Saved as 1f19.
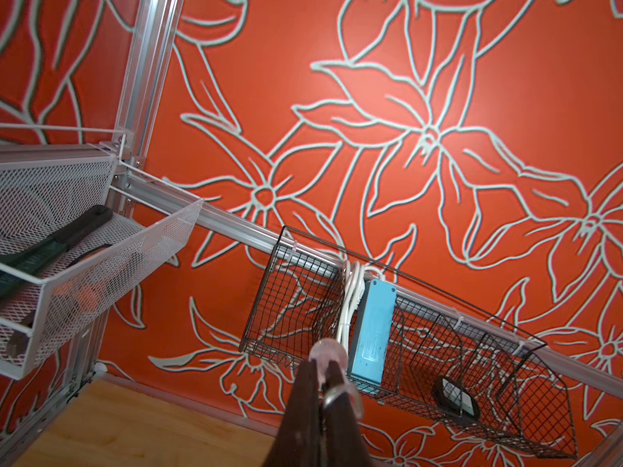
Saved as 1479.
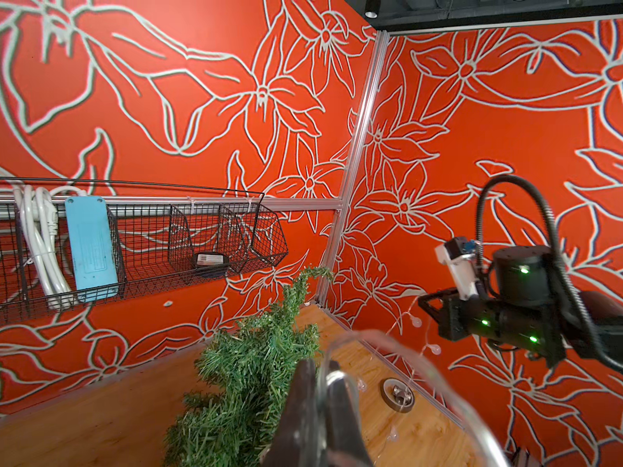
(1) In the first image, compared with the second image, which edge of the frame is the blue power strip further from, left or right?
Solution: left
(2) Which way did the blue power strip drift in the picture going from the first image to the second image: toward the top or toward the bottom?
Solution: toward the top
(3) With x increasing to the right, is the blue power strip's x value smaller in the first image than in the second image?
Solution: no
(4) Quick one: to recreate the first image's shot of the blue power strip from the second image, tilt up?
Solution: yes
